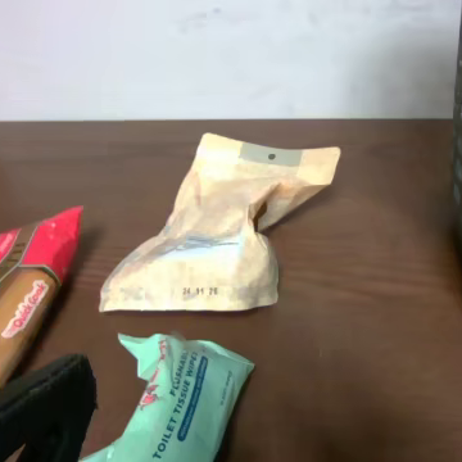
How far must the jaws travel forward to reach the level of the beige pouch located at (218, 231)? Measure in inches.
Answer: 9.1in
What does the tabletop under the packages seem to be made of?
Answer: Dark brown wood
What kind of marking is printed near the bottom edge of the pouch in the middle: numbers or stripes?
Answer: Numbers
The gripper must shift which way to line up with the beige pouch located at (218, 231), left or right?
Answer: left
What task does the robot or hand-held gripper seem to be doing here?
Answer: It seems to be getting ready to pick up one of the packages on the table.
